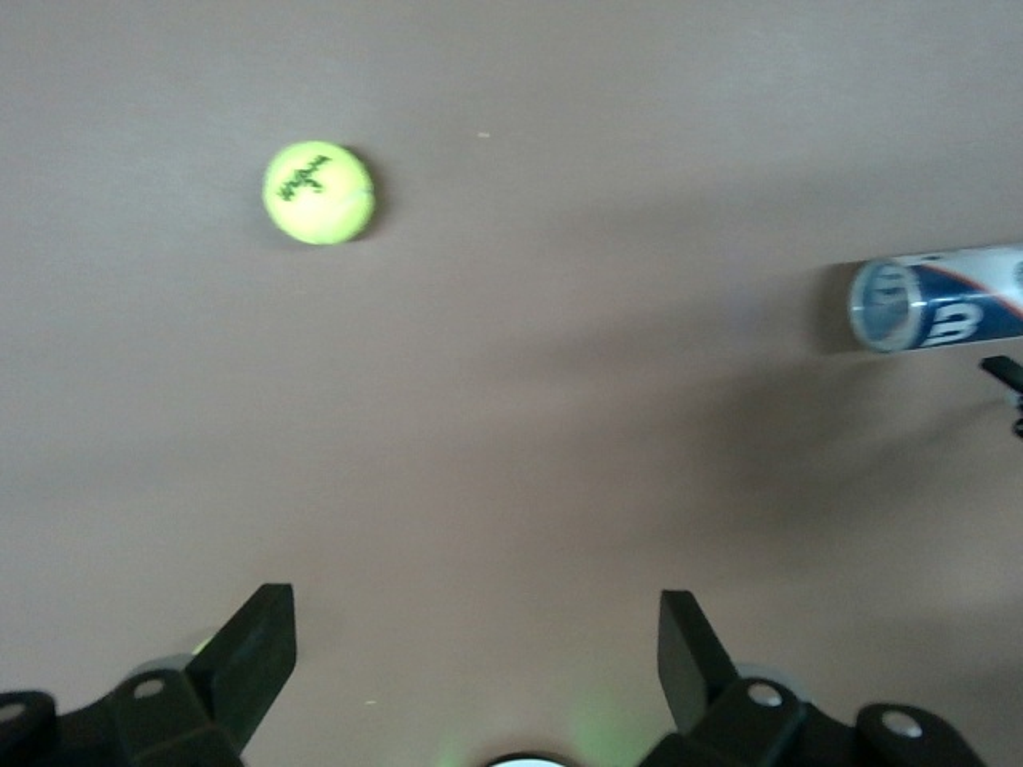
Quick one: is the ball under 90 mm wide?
yes
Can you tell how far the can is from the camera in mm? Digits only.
442
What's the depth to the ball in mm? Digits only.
398
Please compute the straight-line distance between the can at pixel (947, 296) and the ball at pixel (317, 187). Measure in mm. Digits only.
445
